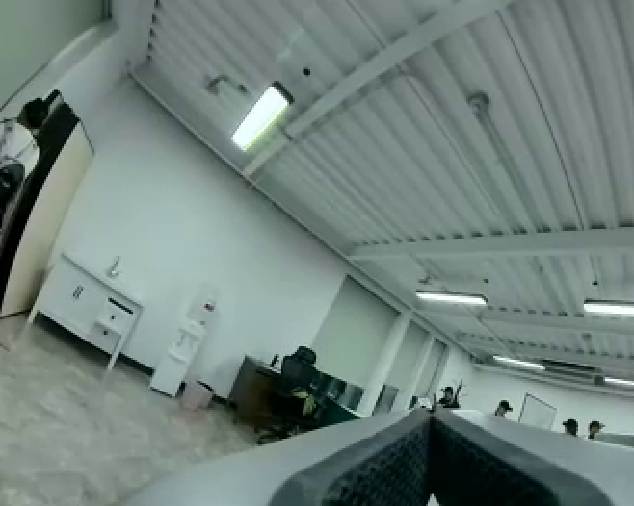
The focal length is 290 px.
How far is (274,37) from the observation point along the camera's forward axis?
212.3 cm

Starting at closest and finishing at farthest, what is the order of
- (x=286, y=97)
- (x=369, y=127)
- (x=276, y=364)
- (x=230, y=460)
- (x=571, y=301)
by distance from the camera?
(x=230, y=460)
(x=286, y=97)
(x=369, y=127)
(x=571, y=301)
(x=276, y=364)

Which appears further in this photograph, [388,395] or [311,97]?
[388,395]

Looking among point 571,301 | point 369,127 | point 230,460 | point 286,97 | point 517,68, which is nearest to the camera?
point 230,460

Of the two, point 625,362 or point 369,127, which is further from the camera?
point 625,362

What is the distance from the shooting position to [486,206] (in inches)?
91.96

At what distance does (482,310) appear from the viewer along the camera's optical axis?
4196 mm

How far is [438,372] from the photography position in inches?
197.63

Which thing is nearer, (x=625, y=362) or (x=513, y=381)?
(x=625, y=362)

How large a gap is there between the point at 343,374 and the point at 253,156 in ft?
12.37

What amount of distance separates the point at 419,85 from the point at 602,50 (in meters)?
1.15

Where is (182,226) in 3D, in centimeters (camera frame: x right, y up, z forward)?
(-173.0, 34.1, 389.5)

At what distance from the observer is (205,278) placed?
13.122ft

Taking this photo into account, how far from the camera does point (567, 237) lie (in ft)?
6.16

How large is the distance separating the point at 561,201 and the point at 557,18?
1.42 metres

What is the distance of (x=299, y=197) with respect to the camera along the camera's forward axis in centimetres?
433.5

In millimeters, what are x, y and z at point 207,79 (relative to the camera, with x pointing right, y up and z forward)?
(-1007, 1432, 2414)

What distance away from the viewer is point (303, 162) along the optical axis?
3.48 metres

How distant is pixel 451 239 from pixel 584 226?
1.50 m

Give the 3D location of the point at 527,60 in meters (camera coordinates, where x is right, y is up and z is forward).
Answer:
(1.051, 1.121, 1.167)

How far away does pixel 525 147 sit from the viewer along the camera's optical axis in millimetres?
1616

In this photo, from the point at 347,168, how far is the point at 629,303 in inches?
128.72

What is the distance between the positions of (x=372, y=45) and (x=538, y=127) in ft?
4.03
